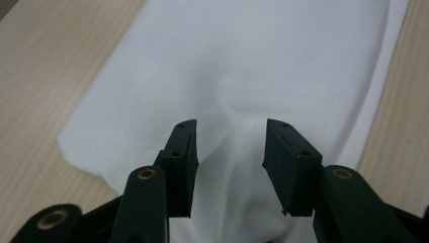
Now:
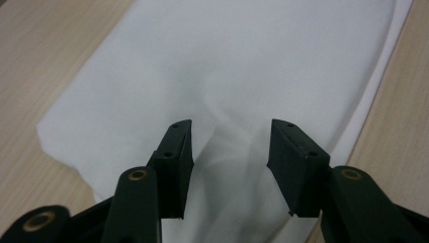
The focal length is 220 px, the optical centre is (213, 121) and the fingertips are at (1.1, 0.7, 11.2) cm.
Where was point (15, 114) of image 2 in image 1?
[32, 126]
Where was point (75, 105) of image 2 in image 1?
[95, 114]
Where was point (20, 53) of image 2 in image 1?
[29, 65]
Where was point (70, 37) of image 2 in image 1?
[79, 47]
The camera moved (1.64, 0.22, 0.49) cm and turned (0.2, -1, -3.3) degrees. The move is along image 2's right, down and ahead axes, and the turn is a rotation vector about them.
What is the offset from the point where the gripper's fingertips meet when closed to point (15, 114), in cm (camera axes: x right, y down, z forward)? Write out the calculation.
In image 1: (32, 126)
Lens distortion: small
With the camera's turn undone = (32, 126) rotated by (-0.2, 1, 3.3) degrees = (38, 117)
Shift in x = 38 − 15 = 23 px
Pixels from centre = 38 − 213 = -175 px
Depth = (focal length × move right − pixels from centre × move ahead) / shift = (220 × 1.64 − (-175) × 0.49) / 23 = (360.8 − (-85.75)) / 23 = 446.55 / 23 = 19.4 cm
Right of the camera ≈ -17.7 cm
Down from the camera ≈ -0.6 cm
From the fingertips = (right, down, depth) − fingertips = (-17.7, -0.6, 19.4) − (1.1, 0.7, 11.2) = (-18.8, -1.3, 8.2) cm
Between the fingers? no
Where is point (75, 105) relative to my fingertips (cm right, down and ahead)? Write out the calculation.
In image 1: (95, 114)
Lens distortion: small
With the camera's turn undone = (95, 114) rotated by (-0.2, 1, 3.3) degrees = (100, 108)
Shift in x = 100 − 75 = 25 px
Pixels from centre = 100 − 213 = -113 px
Depth = (focal length × move right − pixels from centre × move ahead) / shift = (220 × 1.64 − (-113) × 0.49) / 25 = (360.8 − (-55.37)) / 25 = 416.17 / 25 = 16.6 cm
Right of the camera ≈ -10.6 cm
Down from the camera ≈ -1.2 cm
From the fingertips = (right, down, depth) − fingertips = (-10.6, -1.2, 16.6) − (1.1, 0.7, 11.2) = (-11.7, -1.9, 5.4) cm
Between the fingers? no
